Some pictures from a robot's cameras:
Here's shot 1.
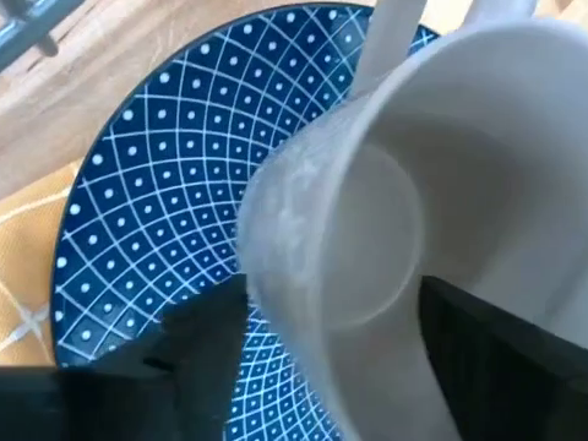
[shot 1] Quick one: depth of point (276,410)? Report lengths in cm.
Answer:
Approx. 17.9 centimetres
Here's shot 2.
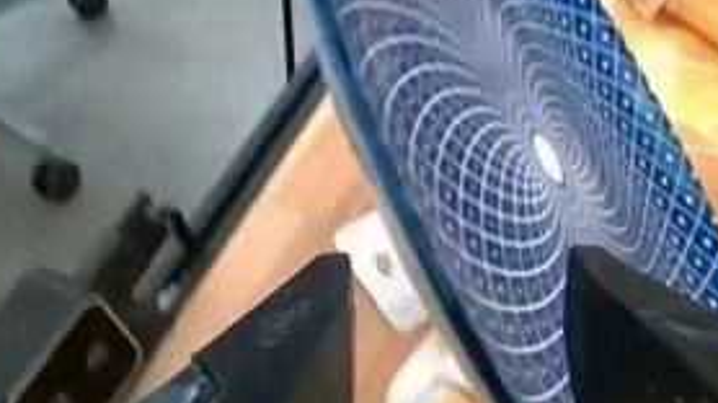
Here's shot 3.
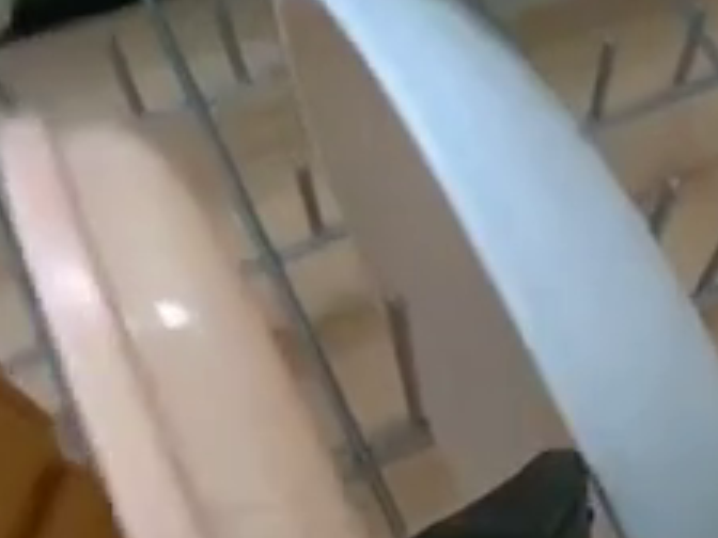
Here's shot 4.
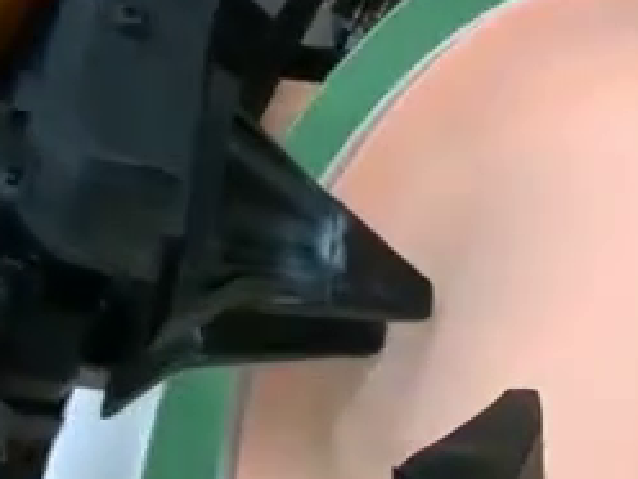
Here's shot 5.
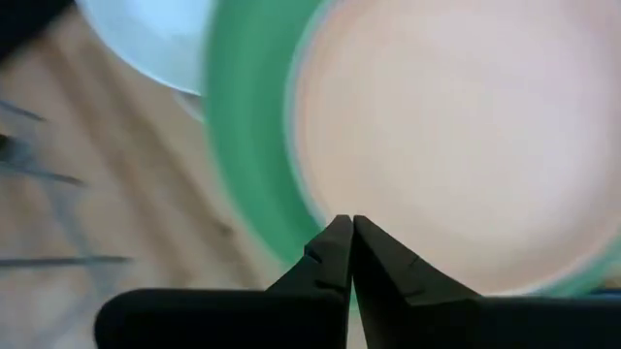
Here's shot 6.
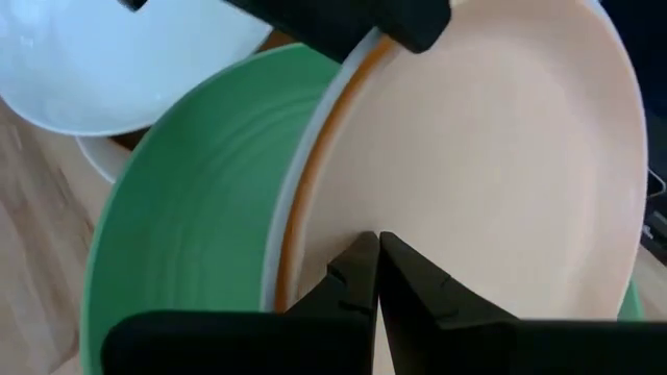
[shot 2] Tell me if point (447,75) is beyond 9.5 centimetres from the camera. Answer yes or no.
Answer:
Yes
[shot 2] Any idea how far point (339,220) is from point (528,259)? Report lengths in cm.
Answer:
Approx. 15.9 centimetres
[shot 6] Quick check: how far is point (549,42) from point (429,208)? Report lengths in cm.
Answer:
Approx. 8.3 centimetres
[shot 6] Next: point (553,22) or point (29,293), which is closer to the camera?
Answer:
Point (553,22)
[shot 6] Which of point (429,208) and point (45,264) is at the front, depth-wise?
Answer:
Point (429,208)
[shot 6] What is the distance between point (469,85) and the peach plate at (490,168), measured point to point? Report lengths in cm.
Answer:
Approx. 3.7 centimetres
